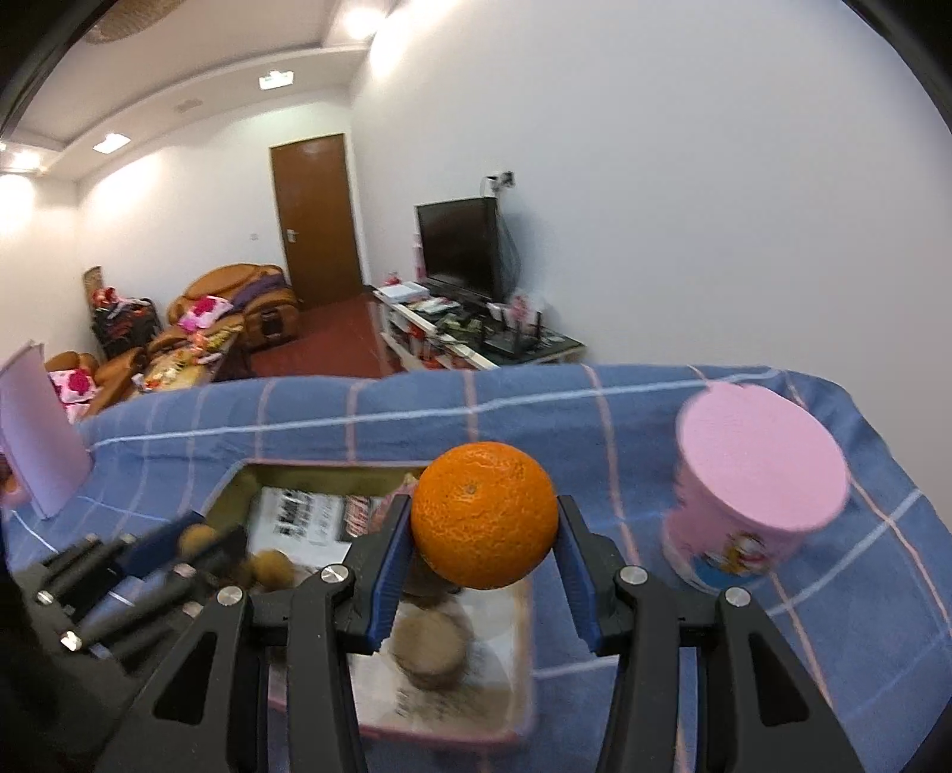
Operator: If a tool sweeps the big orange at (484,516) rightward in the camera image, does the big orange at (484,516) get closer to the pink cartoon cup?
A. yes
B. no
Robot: A.
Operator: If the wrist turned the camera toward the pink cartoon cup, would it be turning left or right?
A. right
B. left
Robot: A.
